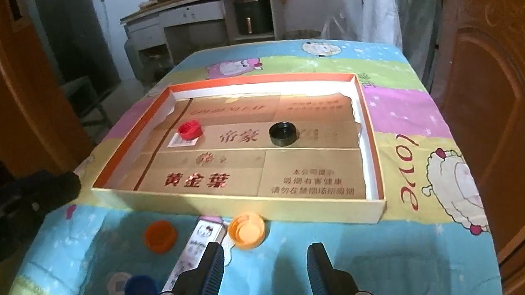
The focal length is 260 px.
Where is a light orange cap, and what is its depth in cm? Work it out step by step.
Location: (247, 229)
Edges: (227, 231), (266, 231)
Span in the image = 266 − 227 = 39 px
Actual span ≈ 3.3 cm
Depth = focal length × actual span / span in the image = 260 × 3.3 / 39 = 22.0 cm
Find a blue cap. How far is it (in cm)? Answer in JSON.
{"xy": [140, 289], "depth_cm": 17.7}
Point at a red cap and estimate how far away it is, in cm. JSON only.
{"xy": [190, 129], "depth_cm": 31.3}
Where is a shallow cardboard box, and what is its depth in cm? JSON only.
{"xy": [372, 156], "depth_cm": 23.0}
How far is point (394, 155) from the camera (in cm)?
25.7
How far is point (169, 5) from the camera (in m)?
1.340
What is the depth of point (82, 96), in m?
1.950
